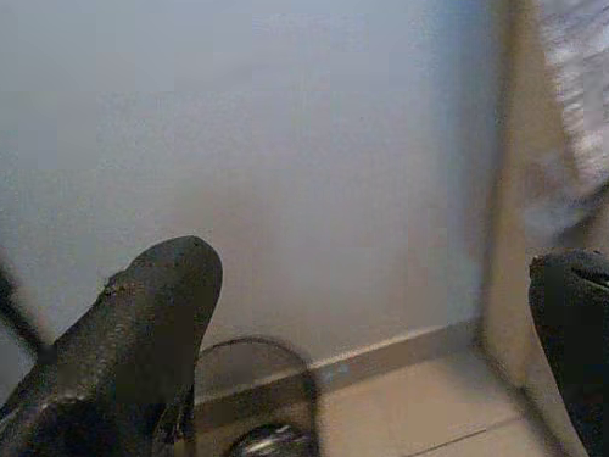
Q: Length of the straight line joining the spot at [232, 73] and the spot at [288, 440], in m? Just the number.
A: 0.625
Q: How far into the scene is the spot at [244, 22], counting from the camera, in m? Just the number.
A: 0.596
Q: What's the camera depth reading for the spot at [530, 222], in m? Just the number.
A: 0.662
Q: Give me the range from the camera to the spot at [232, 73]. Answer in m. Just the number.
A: 0.627
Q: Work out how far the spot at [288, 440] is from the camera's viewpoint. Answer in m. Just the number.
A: 0.881
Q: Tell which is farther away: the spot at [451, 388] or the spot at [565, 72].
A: spot at [451, 388]
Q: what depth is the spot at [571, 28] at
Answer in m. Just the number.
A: 0.488
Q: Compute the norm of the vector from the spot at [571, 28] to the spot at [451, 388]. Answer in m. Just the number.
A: 0.708
